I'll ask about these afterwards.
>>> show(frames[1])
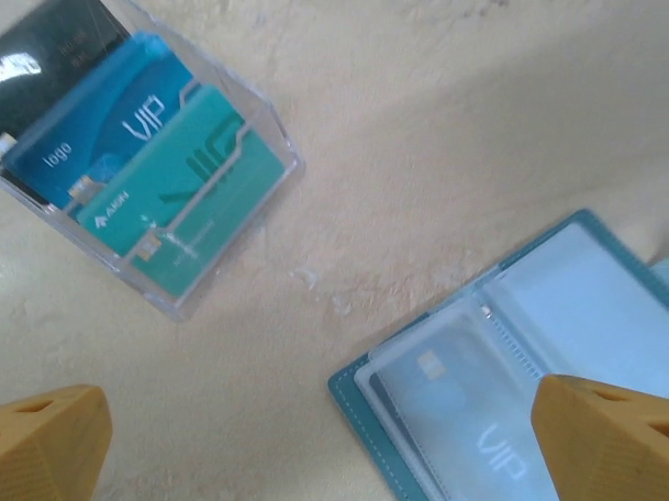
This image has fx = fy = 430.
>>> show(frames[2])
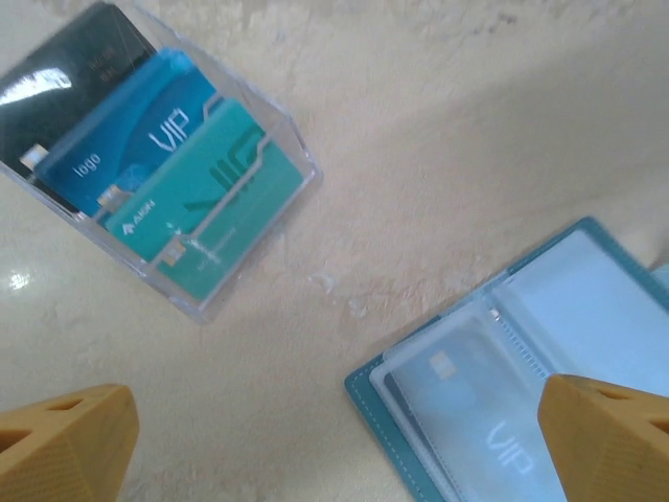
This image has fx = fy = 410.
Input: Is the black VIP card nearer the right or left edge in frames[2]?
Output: left
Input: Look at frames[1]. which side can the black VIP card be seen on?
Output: left
